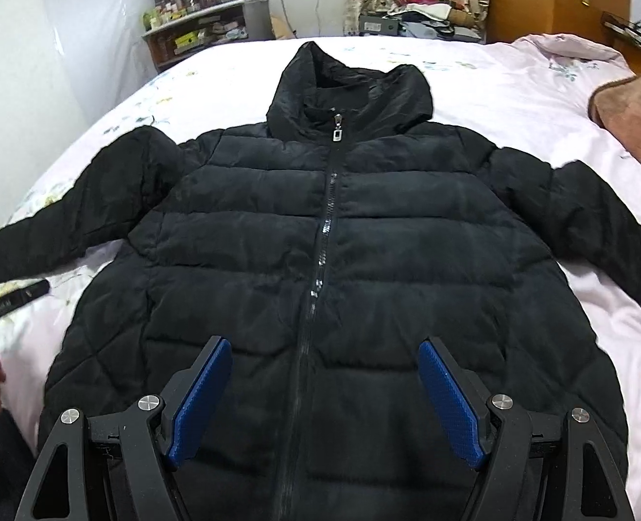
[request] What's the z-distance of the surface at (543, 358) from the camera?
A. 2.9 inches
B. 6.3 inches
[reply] B.
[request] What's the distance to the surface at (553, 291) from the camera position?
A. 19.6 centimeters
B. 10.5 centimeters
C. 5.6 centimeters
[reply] A.
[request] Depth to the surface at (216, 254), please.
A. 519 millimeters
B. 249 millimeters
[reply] B.
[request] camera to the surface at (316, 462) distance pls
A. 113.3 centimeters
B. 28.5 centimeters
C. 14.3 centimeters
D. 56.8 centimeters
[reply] C.
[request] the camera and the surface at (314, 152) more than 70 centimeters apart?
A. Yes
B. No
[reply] B.
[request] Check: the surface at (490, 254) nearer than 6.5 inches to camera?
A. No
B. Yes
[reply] A.
